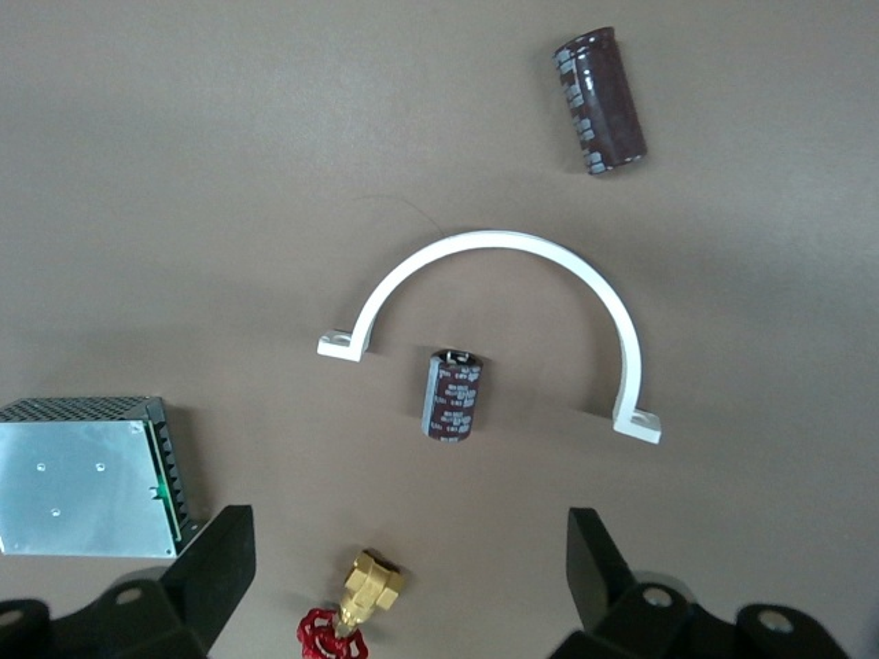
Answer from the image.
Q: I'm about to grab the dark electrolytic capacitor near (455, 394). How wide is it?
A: approximately 28 mm
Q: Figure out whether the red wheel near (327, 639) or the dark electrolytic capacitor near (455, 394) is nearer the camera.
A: the dark electrolytic capacitor
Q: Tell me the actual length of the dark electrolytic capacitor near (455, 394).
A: approximately 52 mm
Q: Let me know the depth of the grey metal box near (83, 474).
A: approximately 331 mm
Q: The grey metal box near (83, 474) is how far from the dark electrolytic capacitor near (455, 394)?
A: approximately 242 mm
